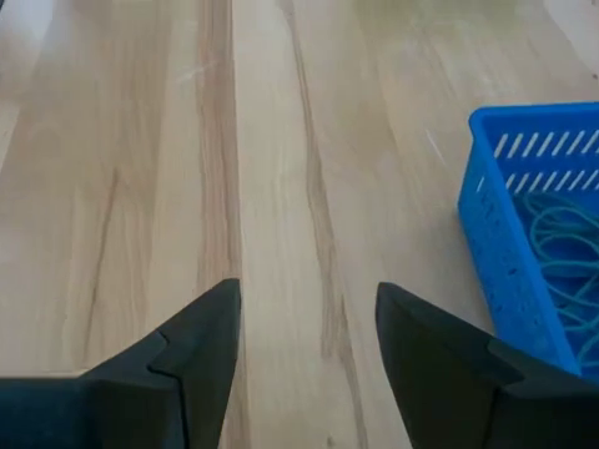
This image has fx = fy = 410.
**Question:** Along the approach vector, what's the offset from the TCP to the blue basket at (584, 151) in inches? Format: JSON
**Answer:** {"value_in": 3.7}

**Question:** how much do we shift the wrist sideways to center the fingers on the blue basket
Measure in inches. Format: JSON Count right as positive.
**Answer:** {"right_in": 5.3}

**Question:** Give the vertical distance between the gripper's pointing direction and the blue basket in the hand-mounted camera view. Measure in inches. Format: JSON Positive means up.
**Answer:** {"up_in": 0.9}

